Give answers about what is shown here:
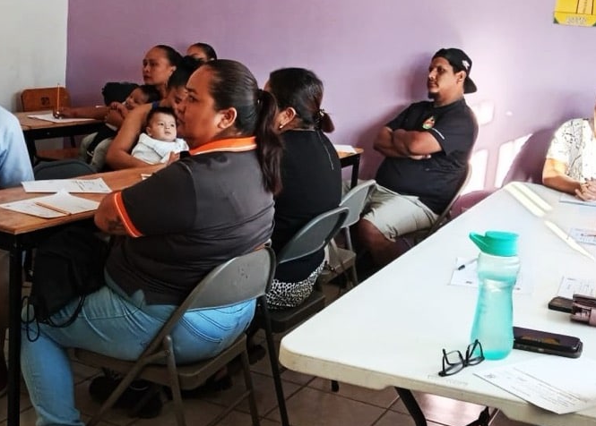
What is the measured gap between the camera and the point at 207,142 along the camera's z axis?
2.39m

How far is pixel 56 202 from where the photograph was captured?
9.05 ft

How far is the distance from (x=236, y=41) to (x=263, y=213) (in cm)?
290

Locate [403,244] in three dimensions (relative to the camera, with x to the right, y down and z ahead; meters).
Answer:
(0.52, 0.16, 4.30)

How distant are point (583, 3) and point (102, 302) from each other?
2996mm

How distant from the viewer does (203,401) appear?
314 cm

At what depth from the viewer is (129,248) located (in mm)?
2415

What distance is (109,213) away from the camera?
235 centimetres

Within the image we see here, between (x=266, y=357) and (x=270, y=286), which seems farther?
(x=266, y=357)

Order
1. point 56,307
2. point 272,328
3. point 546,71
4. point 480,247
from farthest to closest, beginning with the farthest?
point 546,71
point 272,328
point 56,307
point 480,247

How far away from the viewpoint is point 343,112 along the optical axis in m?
4.99

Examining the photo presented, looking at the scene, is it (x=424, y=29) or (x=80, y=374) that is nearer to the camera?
(x=80, y=374)

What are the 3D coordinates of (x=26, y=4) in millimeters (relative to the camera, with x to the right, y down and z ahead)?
(-1678, -1292, 5381)

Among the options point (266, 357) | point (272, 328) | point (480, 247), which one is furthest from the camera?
point (266, 357)

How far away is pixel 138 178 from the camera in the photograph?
10.9ft

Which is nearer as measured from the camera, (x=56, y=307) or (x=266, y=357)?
(x=56, y=307)

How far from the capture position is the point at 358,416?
123 inches

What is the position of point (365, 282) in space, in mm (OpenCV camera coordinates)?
(175, 182, 2290)

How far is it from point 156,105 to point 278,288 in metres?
1.43

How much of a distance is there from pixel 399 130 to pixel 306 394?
1767 mm

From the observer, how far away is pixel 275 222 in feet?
10.00

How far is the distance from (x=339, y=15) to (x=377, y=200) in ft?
3.78

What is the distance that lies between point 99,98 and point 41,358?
352cm
